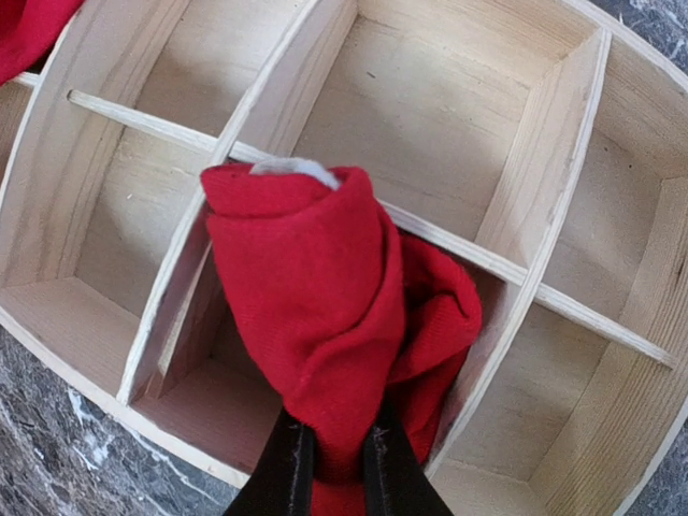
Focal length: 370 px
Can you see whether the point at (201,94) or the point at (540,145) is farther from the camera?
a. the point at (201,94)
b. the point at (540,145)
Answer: a
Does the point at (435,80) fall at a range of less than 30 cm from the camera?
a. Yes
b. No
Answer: a
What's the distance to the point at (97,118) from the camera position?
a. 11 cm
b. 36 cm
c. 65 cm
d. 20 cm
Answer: a
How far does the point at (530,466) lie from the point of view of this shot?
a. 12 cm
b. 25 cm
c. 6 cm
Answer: a
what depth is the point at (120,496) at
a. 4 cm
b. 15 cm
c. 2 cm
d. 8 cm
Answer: b
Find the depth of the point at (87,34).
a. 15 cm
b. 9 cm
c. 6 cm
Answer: b
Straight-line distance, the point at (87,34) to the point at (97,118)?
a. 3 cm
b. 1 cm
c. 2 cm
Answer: a
